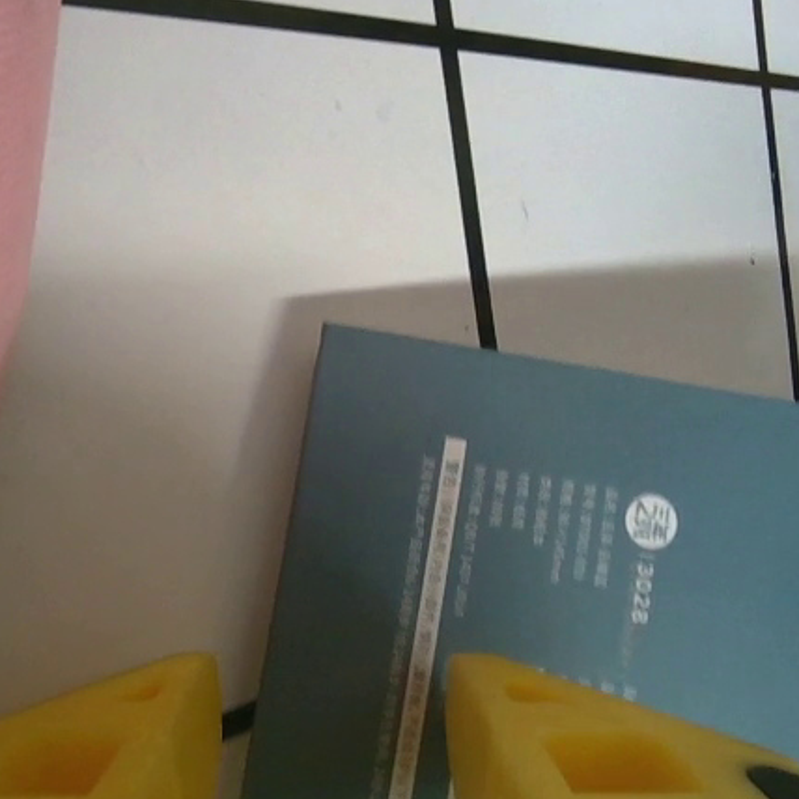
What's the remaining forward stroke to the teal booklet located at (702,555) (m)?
0.01 metres.
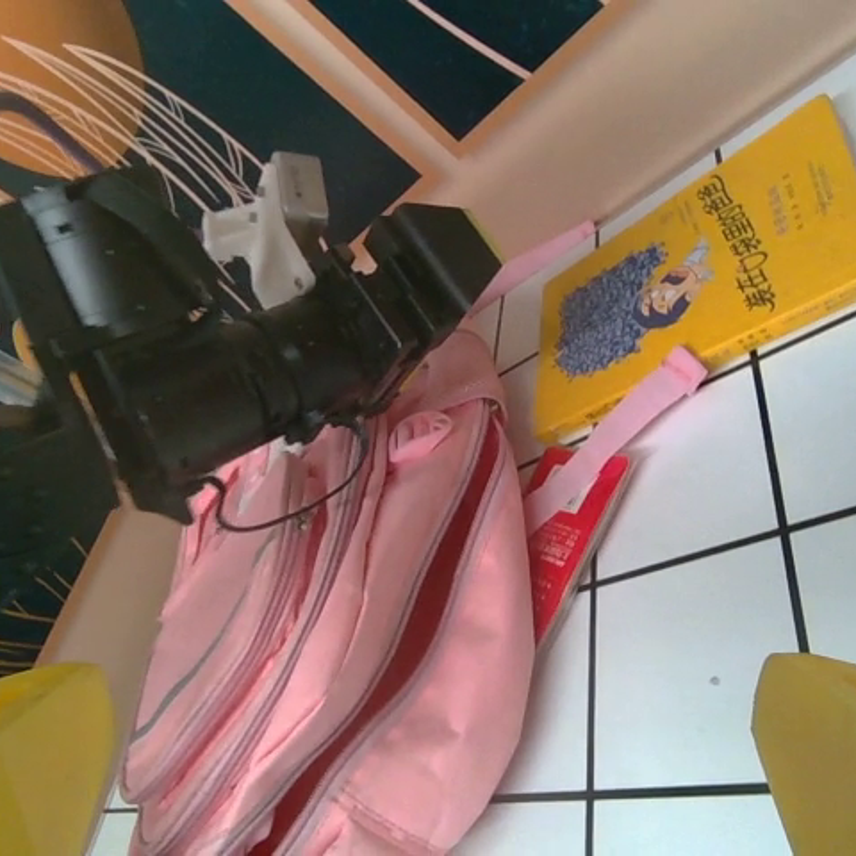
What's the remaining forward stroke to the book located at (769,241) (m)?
0.31 metres.
